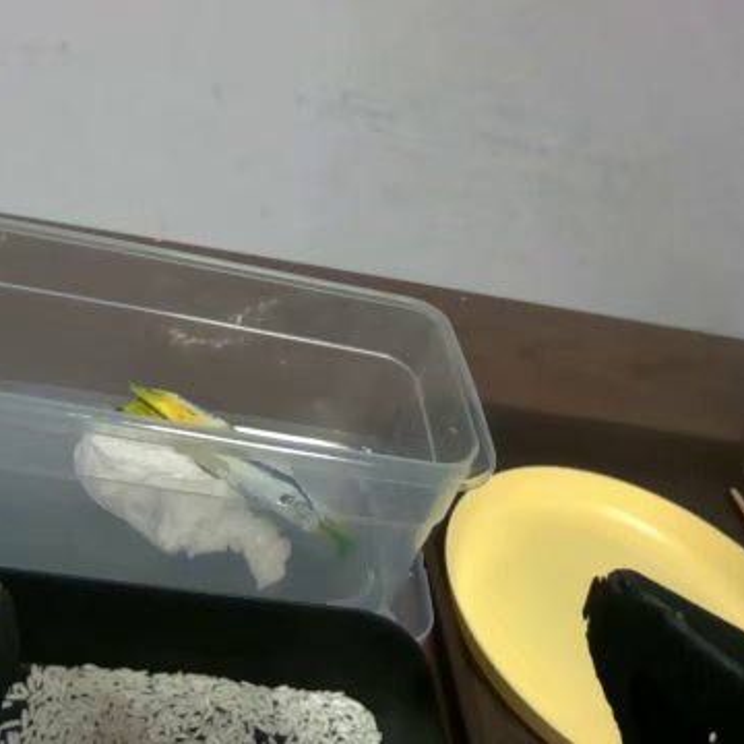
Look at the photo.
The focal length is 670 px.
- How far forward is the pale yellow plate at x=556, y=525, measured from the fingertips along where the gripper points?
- Roughly 22.3 cm.
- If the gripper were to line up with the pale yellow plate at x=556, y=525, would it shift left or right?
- The pale yellow plate at x=556, y=525? right.
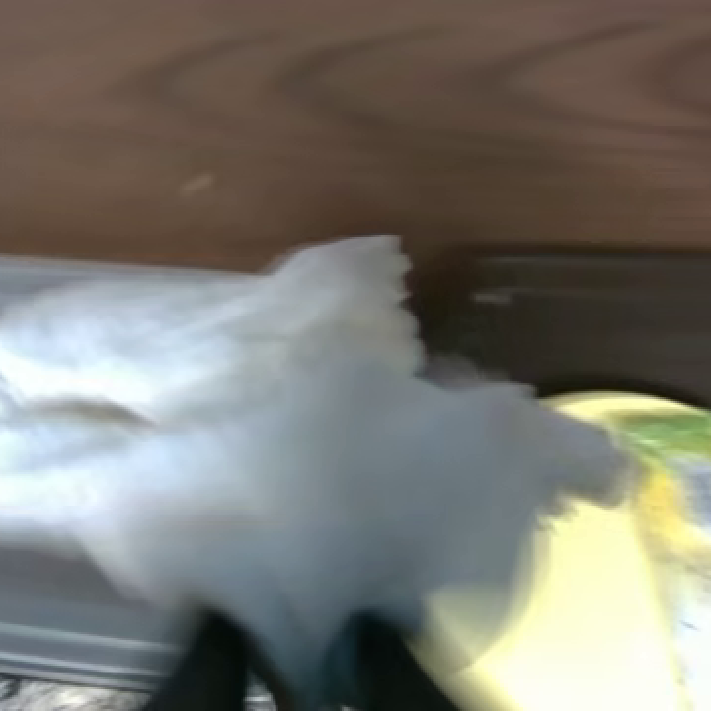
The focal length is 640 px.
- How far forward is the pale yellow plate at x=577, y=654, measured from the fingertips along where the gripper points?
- Roughly 11.2 cm.
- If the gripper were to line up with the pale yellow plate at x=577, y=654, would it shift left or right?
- The pale yellow plate at x=577, y=654? right.
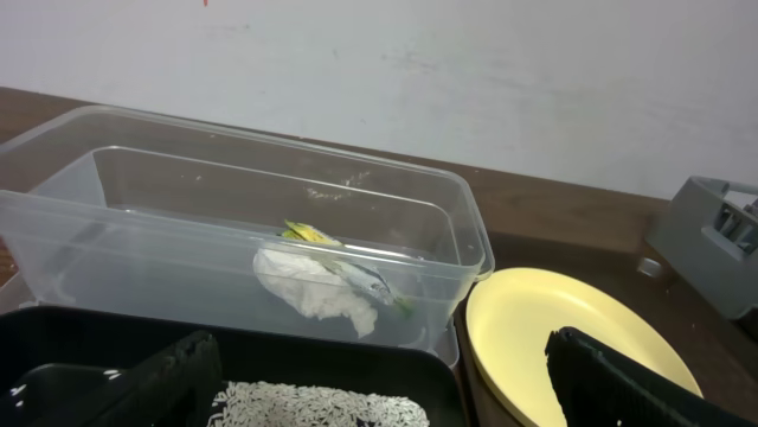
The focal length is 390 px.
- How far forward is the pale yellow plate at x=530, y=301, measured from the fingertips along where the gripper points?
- Roughly 22.3 cm.
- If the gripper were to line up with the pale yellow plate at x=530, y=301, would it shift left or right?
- The pale yellow plate at x=530, y=301? right.
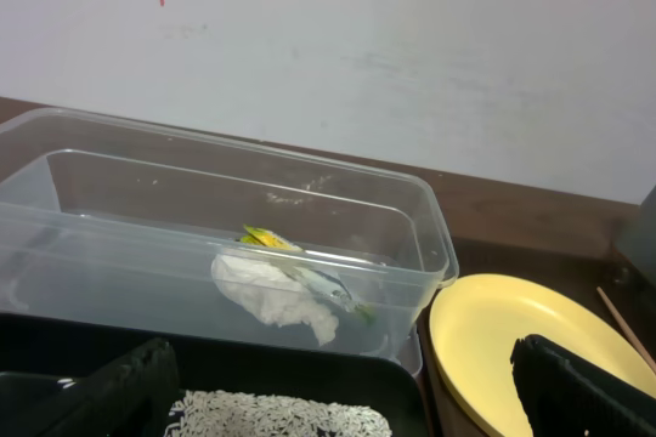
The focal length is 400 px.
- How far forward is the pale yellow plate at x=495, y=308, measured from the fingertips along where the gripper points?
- Roughly 22.3 cm.
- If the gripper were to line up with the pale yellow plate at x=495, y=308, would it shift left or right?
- The pale yellow plate at x=495, y=308? right.
